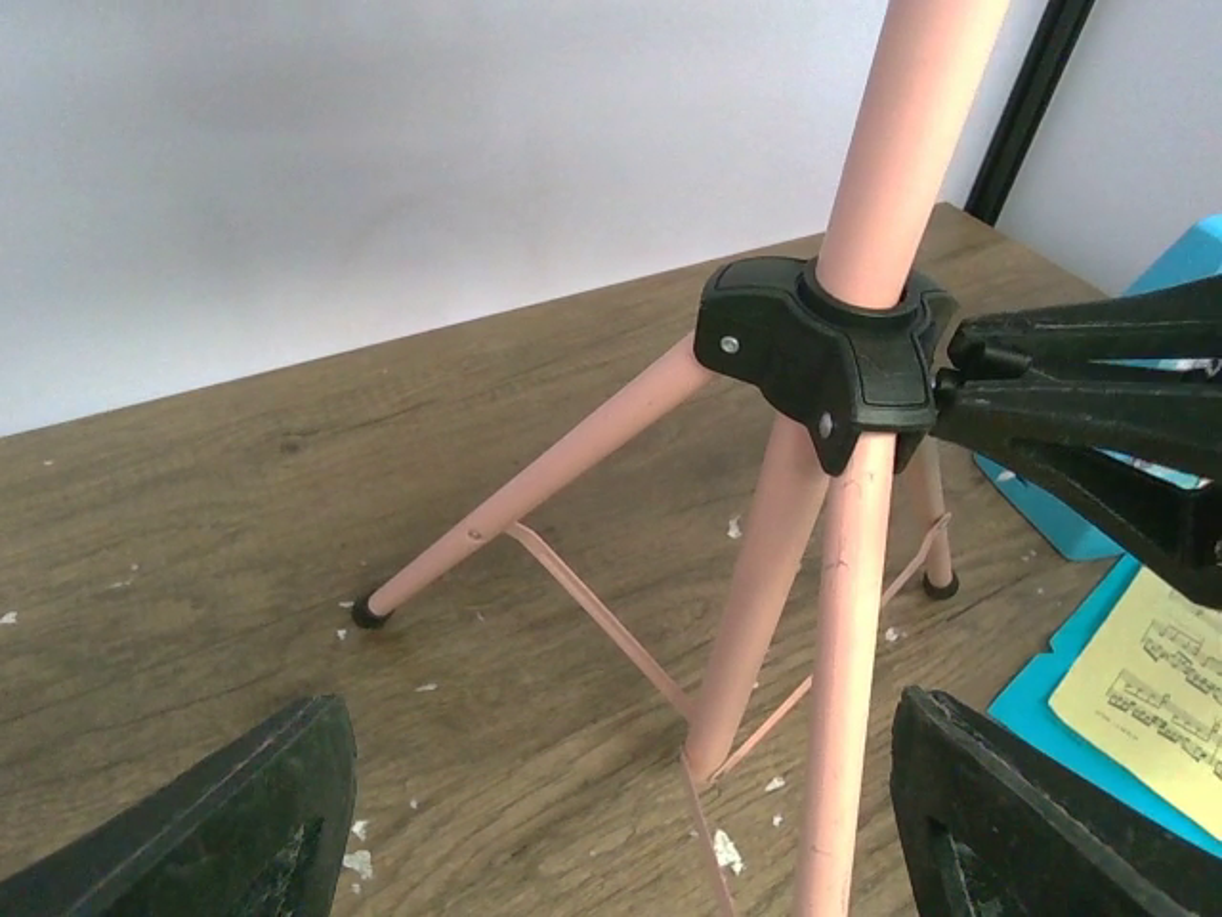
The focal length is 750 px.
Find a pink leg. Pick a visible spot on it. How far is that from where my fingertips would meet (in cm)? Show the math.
Where the fingertips would meet: pixel (623, 737), depth ≈ 9.5 cm
Pink leg: pixel (791, 488), depth ≈ 20.4 cm
Forward = object depth − fingertip depth = 20.4 − 9.5 = 10.9 cm
Right of the fingertips ≈ 4.6 cm
Down from the fingertips ≈ -2.8 cm
Straight-line distance = √(forward² + right² + down²) = √(10.9² + 4.6² + (-2.8)²) = 12.2 cm
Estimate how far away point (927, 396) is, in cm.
15.0
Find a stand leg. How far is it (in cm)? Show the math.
Location: (860, 505)
Edge pixels: (814, 672), (871, 677)
Size in pixels = √((871 − 814)² + (677 − 672)²) = 57 px
Real size ≈ 1.2 cm
Distance from the camera = focal length × real size / size in pixels = 750 × 1.2 / 57 = 15.8 cm
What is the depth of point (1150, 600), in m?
0.448
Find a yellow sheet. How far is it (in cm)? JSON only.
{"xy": [1138, 696], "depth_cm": 40.5}
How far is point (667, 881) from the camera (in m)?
0.331
